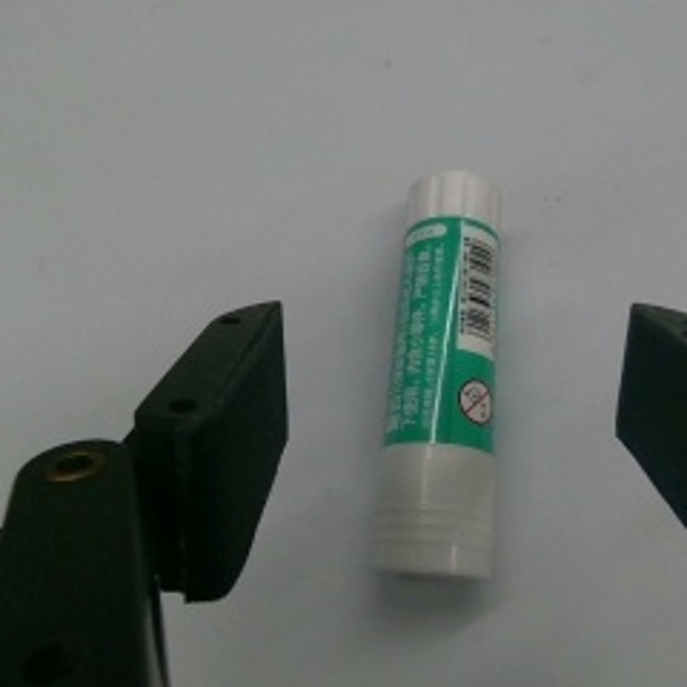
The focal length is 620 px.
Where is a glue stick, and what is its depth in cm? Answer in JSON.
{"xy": [433, 522], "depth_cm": 12.4}
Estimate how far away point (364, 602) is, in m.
0.140
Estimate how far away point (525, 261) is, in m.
0.174
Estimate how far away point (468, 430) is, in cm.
13.2
